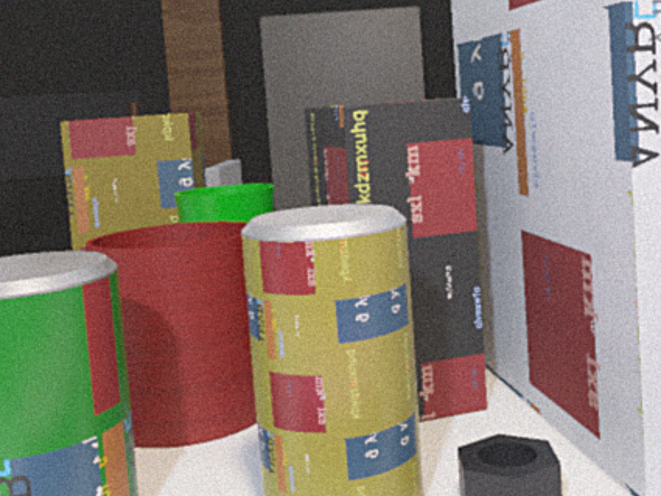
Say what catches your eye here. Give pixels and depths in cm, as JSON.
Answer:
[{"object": "can", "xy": [333, 370], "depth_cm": 32.1}, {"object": "box", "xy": [621, 101], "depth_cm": 31.5}, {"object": "nut", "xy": [509, 489], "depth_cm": 33.1}]

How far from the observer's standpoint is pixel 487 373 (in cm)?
51.1

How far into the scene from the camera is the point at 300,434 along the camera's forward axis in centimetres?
32.8

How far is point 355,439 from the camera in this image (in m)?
0.326

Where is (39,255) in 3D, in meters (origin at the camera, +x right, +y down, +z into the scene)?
(-0.124, 0.003, 0.374)

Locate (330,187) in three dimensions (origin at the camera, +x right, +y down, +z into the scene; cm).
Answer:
(0.0, -3.3, 45.7)

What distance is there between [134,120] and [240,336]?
0.876ft

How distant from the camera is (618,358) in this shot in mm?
344

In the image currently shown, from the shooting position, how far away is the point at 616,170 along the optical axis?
32.6 cm

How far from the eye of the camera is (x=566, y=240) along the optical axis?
38.0cm

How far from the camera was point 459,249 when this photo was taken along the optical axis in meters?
0.437

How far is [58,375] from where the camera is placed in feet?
1.067
